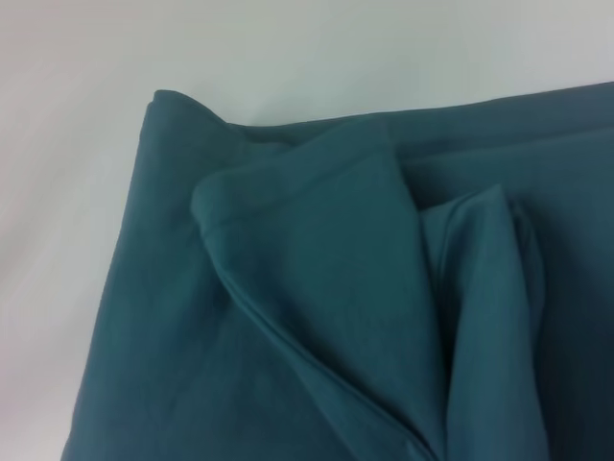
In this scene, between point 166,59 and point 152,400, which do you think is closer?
point 152,400

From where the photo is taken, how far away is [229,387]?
21.7cm

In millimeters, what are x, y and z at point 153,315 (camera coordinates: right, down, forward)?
(-62, 32, 229)

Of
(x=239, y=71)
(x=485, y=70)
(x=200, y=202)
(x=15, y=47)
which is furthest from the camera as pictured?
(x=15, y=47)

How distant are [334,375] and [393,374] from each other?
0.068ft

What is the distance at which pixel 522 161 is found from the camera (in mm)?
251

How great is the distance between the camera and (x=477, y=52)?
0.295 m

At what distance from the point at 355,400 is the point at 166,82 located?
0.850 feet

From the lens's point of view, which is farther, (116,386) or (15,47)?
(15,47)

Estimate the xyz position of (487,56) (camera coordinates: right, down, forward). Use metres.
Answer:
(0.087, -0.088, 0.292)

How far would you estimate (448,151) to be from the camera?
27.0cm

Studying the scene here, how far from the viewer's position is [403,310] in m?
0.212

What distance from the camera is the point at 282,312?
218 millimetres

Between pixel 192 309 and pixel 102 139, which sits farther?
pixel 102 139

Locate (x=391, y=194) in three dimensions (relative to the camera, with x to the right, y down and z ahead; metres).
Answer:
(0.032, -0.016, 0.235)

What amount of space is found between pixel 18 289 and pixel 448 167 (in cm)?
25.4

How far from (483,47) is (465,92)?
28mm

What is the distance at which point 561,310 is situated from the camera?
0.726 feet

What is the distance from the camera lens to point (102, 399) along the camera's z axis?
22.3 centimetres

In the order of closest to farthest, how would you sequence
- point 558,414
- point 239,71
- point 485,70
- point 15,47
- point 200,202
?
point 558,414
point 200,202
point 485,70
point 239,71
point 15,47

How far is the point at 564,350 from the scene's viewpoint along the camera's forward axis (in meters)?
0.215

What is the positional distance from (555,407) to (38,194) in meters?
0.322

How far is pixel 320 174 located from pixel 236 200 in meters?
0.037
